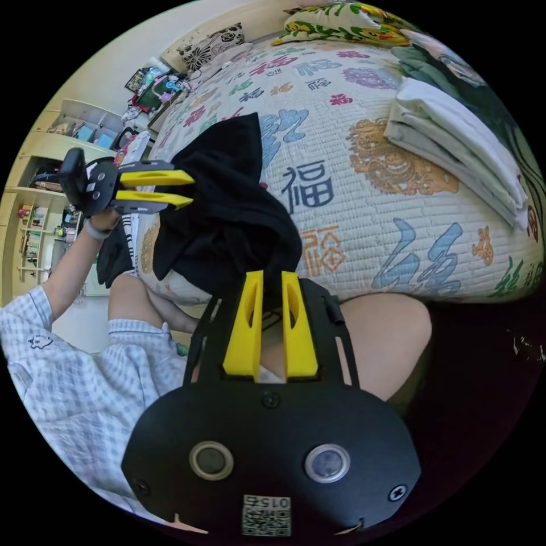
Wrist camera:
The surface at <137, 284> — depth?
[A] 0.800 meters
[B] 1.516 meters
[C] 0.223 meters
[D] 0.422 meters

[D] 0.422 meters

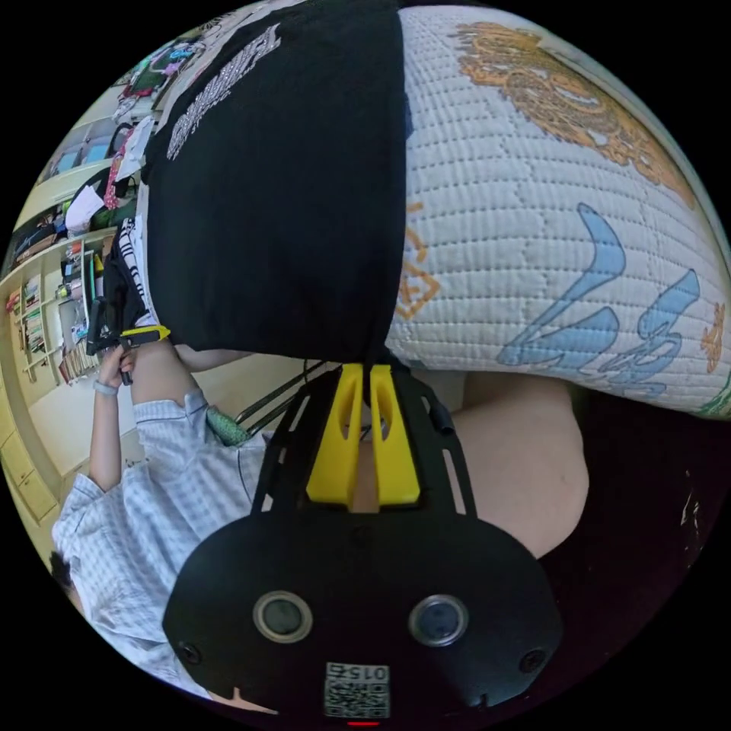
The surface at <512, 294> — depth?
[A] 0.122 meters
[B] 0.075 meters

[B] 0.075 meters

